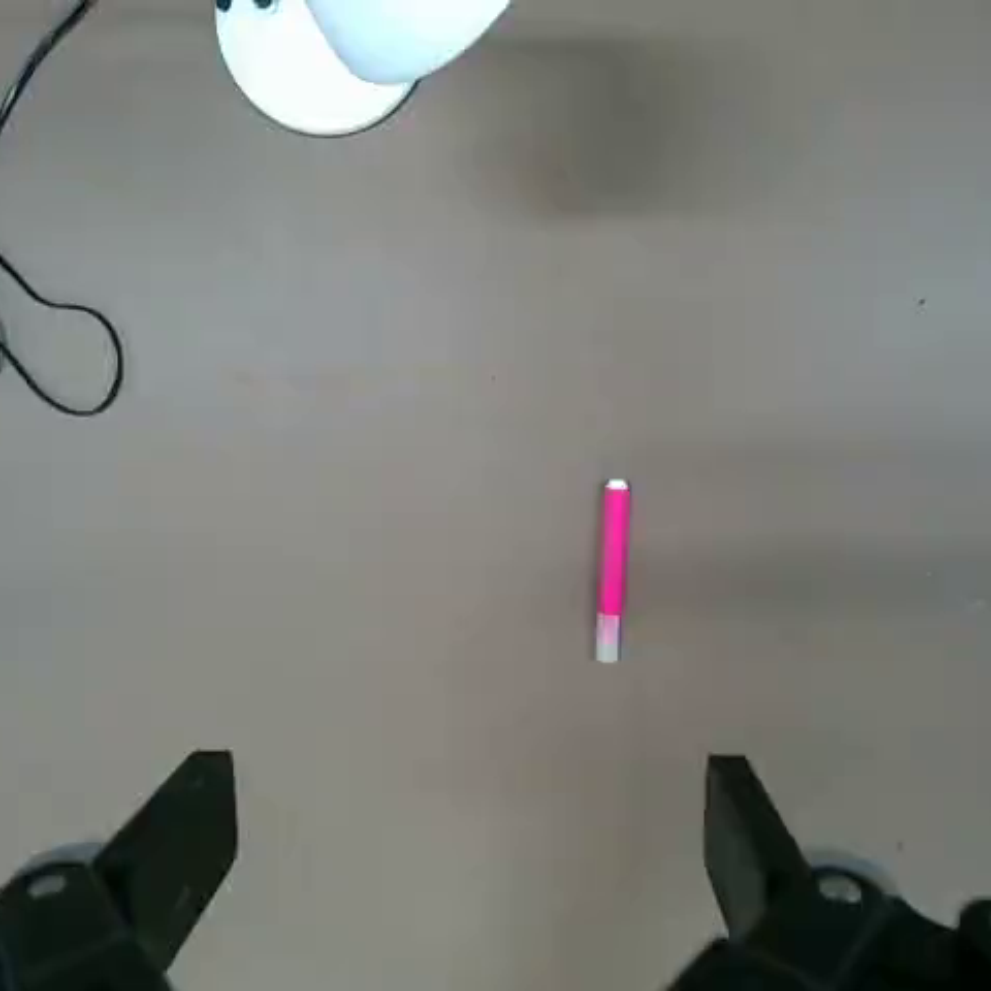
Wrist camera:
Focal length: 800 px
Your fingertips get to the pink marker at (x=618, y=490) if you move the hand three inches to the right, zero inches up and sixteen inches forward.
